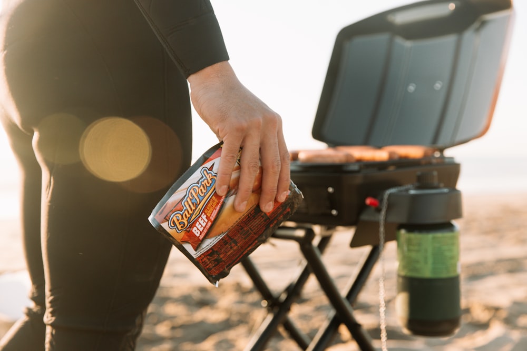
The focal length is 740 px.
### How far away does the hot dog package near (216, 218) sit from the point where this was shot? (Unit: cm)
80.8 centimetres

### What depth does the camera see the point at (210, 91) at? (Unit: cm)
76.8 centimetres

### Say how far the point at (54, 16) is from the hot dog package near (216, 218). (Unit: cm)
29.4 centimetres

